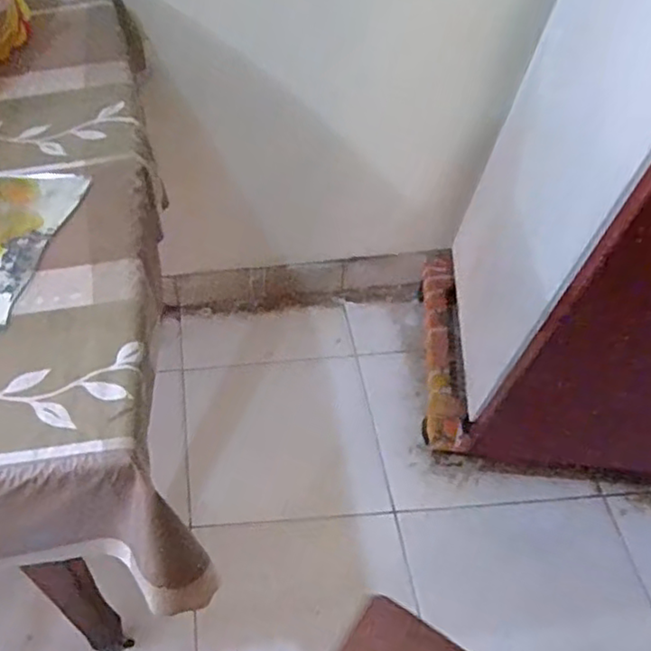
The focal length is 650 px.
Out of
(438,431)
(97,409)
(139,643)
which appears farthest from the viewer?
(438,431)

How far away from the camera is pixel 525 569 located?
129.5 cm

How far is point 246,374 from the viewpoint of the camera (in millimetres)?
1562

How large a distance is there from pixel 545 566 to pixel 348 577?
0.371 metres

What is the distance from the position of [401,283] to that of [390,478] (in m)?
0.536

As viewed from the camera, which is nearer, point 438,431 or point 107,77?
point 107,77

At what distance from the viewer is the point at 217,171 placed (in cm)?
147.9

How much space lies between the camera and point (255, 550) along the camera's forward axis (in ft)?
4.087

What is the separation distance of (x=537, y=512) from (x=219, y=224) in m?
0.923

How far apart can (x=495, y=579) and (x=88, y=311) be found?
1.023 metres

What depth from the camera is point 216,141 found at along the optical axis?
56.73 inches

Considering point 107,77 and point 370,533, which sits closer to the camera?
point 107,77

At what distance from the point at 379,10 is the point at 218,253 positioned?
0.573 metres

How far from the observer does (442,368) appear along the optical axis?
4.913ft

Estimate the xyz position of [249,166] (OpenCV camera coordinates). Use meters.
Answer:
(-0.175, -0.339, 1.502)

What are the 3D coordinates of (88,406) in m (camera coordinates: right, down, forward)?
(-0.189, 0.064, 0.496)

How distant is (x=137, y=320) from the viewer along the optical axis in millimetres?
589

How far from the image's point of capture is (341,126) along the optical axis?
4.938 feet

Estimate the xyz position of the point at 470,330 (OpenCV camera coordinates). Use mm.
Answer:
(280, 22, 1410)

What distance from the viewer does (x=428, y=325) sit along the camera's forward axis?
1.607 meters

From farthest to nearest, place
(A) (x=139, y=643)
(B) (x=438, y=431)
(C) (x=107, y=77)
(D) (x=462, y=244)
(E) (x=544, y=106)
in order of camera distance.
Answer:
(D) (x=462, y=244), (B) (x=438, y=431), (E) (x=544, y=106), (A) (x=139, y=643), (C) (x=107, y=77)

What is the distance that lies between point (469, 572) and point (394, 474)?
0.790 feet

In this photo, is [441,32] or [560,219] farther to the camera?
[441,32]
